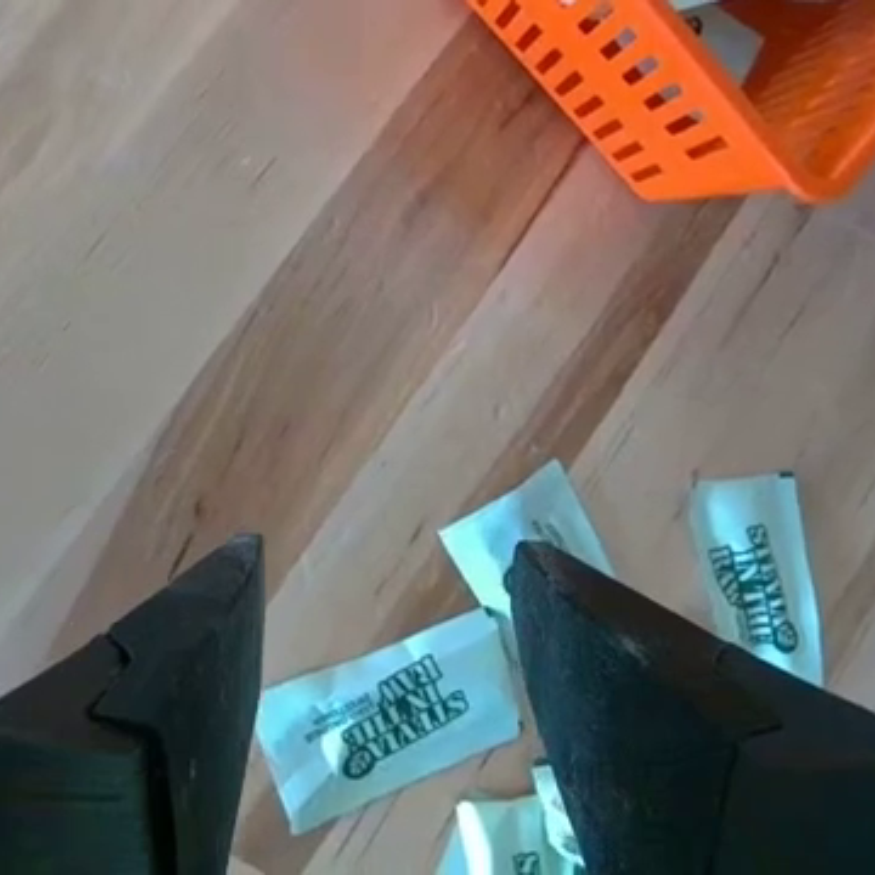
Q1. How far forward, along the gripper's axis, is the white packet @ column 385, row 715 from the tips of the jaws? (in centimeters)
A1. Roughly 5.7 cm.

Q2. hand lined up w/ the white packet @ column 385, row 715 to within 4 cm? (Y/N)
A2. N.

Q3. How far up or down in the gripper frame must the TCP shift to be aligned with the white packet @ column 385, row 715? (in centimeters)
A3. Down 6.9 cm.

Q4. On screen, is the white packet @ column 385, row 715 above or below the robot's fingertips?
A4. Below.

